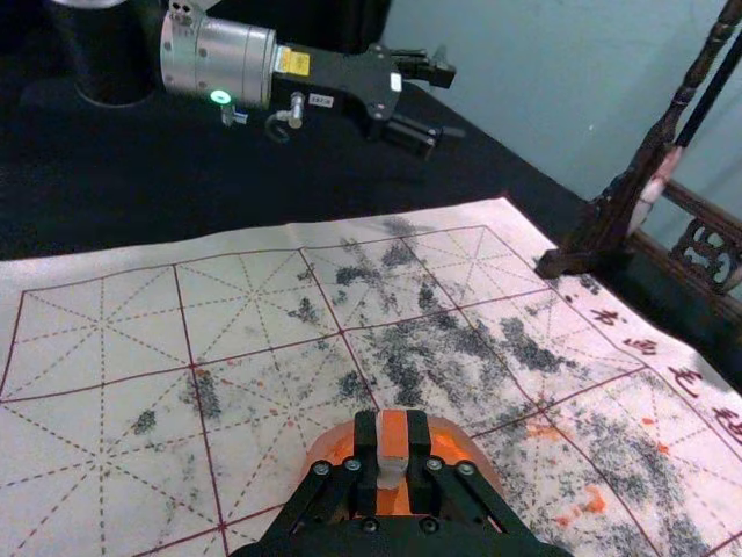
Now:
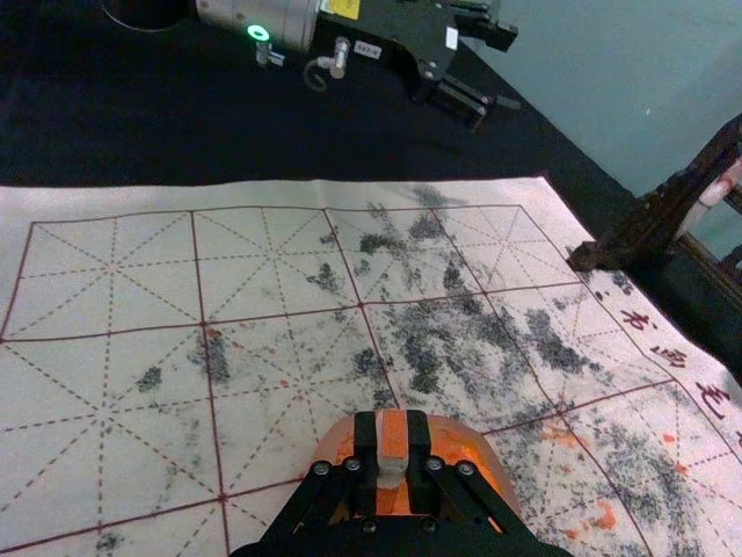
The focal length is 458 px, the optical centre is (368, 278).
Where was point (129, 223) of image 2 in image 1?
[115, 281]
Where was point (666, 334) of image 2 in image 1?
[635, 327]
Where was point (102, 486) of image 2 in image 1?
[104, 528]
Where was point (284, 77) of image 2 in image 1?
[248, 133]
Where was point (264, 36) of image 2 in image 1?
[226, 99]
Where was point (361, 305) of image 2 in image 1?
[341, 332]
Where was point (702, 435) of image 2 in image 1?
[679, 415]
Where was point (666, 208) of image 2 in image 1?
[614, 209]
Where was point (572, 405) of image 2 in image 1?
[552, 402]
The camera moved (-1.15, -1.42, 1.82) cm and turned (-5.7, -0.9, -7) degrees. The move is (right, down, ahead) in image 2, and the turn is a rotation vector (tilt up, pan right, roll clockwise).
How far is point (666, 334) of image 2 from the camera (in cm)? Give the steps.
Match in image 1: (635, 327)
Lens distortion: small
With the camera's turn undone = (635, 327) rotated by (5.7, 0.9, 7) degrees = (637, 314)
Disparity in x = 637 - 666 = -29 px
Pixels from centre = 637 - 368 = 269 px
Depth = (focal length * move right - pixels from centre * move ahead) / disparity = (458 * (-1.15) - 269 * 1.82) / (-29) = (-526.7 - 489.58) / (-29) = -1016.28 / (-29) = 35.0 cm
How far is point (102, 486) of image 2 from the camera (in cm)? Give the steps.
Match in image 1: (104, 528)
Lens distortion: small
With the camera's turn undone = (104, 528) rotated by (5.7, 0.9, 7) degrees = (100, 439)
Disparity in y = 439 - 486 = -47 px
Pixels from centre = 439 - 278 = 161 px
Depth = (focal length * move down - pixels from centre * move ahead) / disparity = (458 * (-1.42) - 161 * 1.82) / (-47) = (-650.36 - 293.02) / (-47) = -943.38 / (-47) = 20.1 cm
